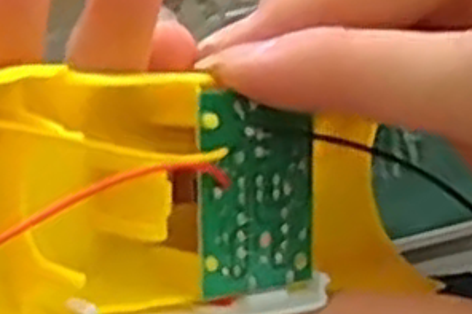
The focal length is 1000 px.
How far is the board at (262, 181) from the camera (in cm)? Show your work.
Edge pixels: (227, 89), (230, 298)
True span ≈ 3.6 cm
Span in the image = √((230 - 227)² + (298 - 89)²) = 209 px
Depth = focal length · true span / span in the image = 1000 · 3.6 / 209 = 17.2 cm
